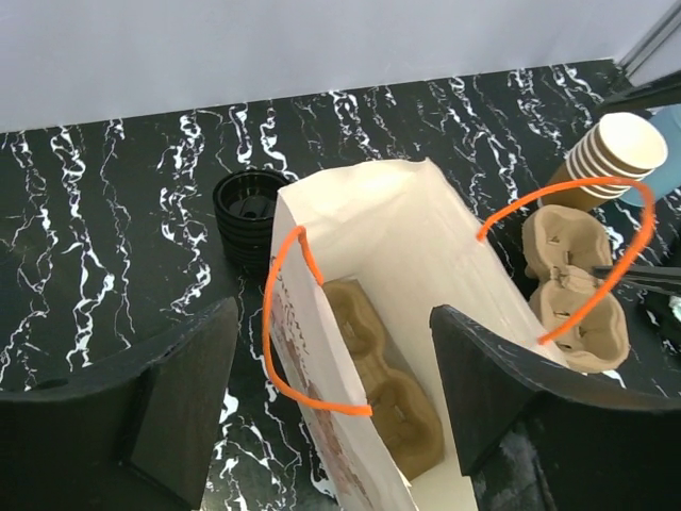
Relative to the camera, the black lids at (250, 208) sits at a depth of 46.1 cm.
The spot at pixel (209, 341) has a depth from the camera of 11.3 cm.
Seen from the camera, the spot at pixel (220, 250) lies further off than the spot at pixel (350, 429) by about 28.9 cm.
